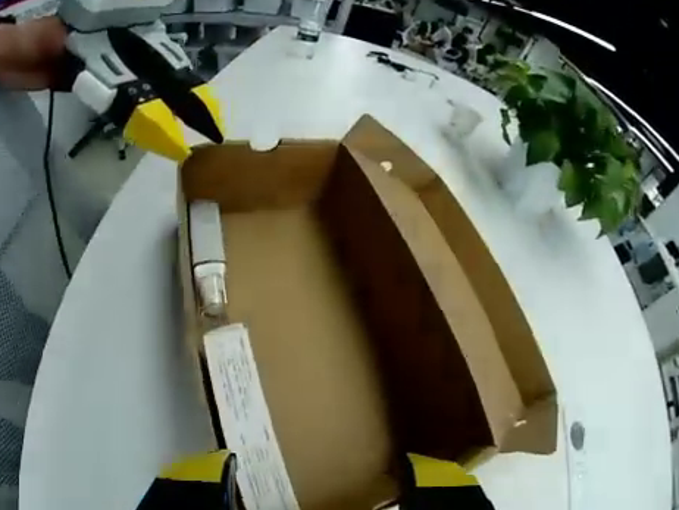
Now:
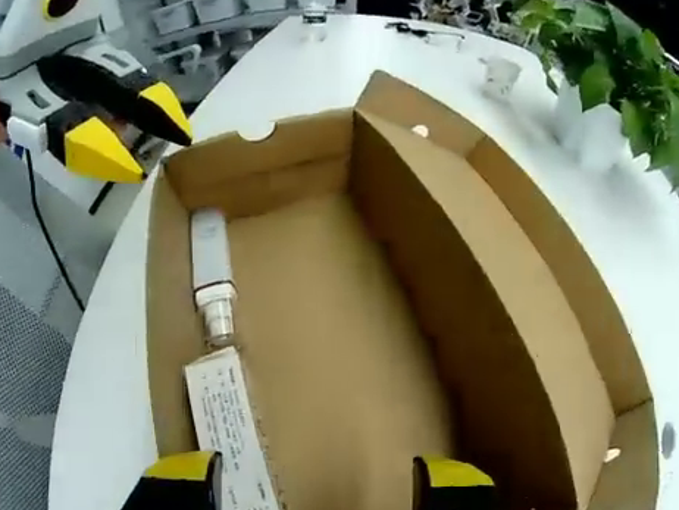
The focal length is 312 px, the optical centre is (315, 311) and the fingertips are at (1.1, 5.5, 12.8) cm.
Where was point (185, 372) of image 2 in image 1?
[204, 339]
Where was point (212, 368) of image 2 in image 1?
[226, 338]
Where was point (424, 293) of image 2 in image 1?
[376, 294]
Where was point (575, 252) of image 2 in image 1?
[498, 281]
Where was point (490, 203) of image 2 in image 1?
[431, 230]
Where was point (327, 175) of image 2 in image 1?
[306, 188]
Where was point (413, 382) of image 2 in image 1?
[363, 364]
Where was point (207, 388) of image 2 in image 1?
[223, 354]
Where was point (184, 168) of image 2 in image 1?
[195, 161]
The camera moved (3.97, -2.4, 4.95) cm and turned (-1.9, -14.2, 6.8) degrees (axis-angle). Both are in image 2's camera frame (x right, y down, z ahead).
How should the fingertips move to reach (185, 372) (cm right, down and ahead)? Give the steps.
Same point in image 1: (204, 339)
Lens distortion: small
With the camera's turn undone = (204, 339) rotated by (1.9, 14.2, -6.8) degrees = (289, 335)
Shift in x = 289 - 185 = 104 px
Pixels from centre = 289 - 315 = -26 px
Depth = (focal length × move right - pixels from centre × move ahead) / shift = (312 × 3.97 - (-26) × 4.95) / 104 = (1238.64 - (-128.7)) / 104 = 1367.34 / 104 = 13.1 cm
Right of the camera ≈ -5.9 cm
Down from the camera ≈ 2.8 cm
From the fingertips = (right, down, depth) - fingertips = (-5.9, 2.8, 13.1) - (1.1, 5.5, 12.8) = (-7.0, -2.7, 0.3) cm
Between the fingers? no
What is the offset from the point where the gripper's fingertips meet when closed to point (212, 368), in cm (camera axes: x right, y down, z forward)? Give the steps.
Same point in image 1: (226, 338)
Lens distortion: small
With the camera's turn undone = (226, 338) rotated by (1.9, 14.2, -6.8) degrees = (309, 332)
Shift in x = 309 - 212 = 97 px
Pixels from centre = 309 - 315 = -6 px
Depth = (focal length × move right - pixels from centre × move ahead) / shift = (312 × 3.97 - (-6) × 4.95) / 97 = (1238.64 - (-29.7)) / 97 = 1268.34 / 97 = 13.1 cm
Right of the camera ≈ -4.6 cm
Down from the camera ≈ 2.5 cm
From the fingertips = (right, down, depth) - fingertips = (-4.6, 2.5, 13.1) - (1.1, 5.5, 12.8) = (-5.7, -3.0, 0.3) cm
Between the fingers? no
